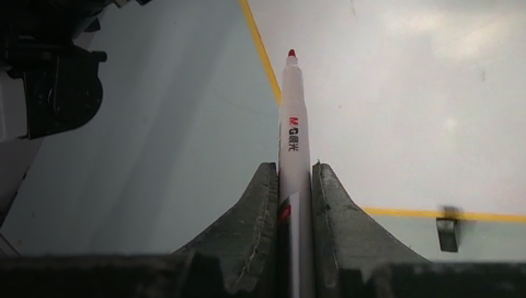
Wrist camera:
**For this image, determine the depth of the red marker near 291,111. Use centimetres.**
16.0 centimeters.

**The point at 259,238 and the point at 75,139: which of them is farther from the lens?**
The point at 75,139.

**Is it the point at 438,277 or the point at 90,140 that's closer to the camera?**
The point at 438,277.

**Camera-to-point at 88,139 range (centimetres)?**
63.8 centimeters.

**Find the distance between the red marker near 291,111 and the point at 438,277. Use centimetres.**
12.9 centimeters.

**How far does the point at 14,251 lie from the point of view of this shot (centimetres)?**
67.0 centimeters.

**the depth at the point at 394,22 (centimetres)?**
28.1 centimeters.

